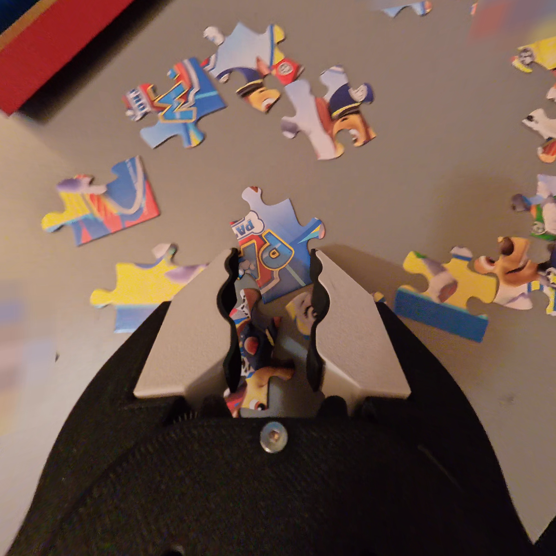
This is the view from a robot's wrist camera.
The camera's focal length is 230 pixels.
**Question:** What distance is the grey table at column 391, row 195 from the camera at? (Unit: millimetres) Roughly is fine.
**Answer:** 159 millimetres

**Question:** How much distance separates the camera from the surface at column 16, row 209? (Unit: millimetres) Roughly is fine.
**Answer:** 153 millimetres

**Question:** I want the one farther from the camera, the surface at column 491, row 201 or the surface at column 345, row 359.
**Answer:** The surface at column 491, row 201

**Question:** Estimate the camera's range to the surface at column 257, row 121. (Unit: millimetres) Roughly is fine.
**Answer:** 162 millimetres

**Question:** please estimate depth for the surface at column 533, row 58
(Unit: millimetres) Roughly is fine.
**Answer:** 168 millimetres

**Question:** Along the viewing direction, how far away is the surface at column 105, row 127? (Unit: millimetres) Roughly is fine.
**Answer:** 159 millimetres

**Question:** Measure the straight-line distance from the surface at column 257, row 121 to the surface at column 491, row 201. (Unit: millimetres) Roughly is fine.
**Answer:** 169 millimetres

